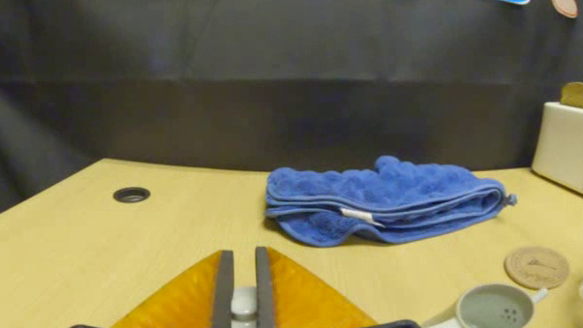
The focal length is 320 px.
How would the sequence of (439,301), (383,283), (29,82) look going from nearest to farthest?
(439,301), (383,283), (29,82)

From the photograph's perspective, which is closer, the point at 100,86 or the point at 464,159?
the point at 100,86

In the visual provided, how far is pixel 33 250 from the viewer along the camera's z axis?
24.1 cm

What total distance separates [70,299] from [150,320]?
0.650ft

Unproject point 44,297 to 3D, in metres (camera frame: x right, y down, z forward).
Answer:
(-0.205, 0.149, 0.185)

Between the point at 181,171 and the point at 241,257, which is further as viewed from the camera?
the point at 181,171

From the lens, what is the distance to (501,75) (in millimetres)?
481

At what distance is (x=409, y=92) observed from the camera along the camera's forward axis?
0.499 meters

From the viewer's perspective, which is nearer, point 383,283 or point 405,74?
point 383,283

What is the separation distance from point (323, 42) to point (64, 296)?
51.9 cm

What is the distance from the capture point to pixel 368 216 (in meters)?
0.347

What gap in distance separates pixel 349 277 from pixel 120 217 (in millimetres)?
290

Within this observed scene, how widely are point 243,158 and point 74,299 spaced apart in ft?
1.317

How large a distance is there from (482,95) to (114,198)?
2.182 ft

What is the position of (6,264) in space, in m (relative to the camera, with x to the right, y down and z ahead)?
(-0.277, 0.137, 0.201)

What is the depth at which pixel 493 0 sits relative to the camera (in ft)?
1.396

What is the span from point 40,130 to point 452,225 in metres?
0.761

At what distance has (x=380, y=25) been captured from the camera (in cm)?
45.7

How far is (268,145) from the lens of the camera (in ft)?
1.782

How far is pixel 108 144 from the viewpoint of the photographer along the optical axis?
1.776 ft

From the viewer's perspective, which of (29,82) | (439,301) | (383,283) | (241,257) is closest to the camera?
(439,301)

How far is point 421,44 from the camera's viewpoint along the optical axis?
1.534 ft

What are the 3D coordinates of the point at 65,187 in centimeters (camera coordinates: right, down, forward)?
(-36.0, 5.9, 40.6)
